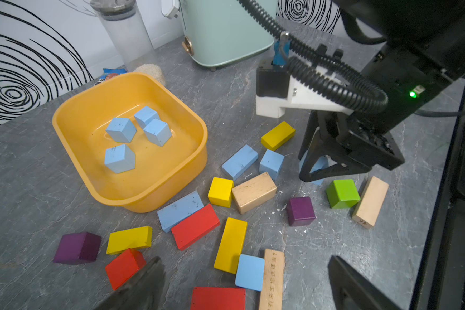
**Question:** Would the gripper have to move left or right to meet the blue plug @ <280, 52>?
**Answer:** Right.

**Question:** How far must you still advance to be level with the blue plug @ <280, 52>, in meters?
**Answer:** Approx. 0.109 m.

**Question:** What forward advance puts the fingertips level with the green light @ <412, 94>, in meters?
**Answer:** Approx. 0.081 m.

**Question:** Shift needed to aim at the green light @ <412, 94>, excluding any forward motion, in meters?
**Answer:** Right 0.129 m, then up 0.068 m.

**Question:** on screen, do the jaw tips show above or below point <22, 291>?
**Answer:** Above.

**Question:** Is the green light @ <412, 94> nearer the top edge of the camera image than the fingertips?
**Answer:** Yes.

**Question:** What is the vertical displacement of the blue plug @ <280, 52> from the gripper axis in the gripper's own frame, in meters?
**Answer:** Up 0.096 m.

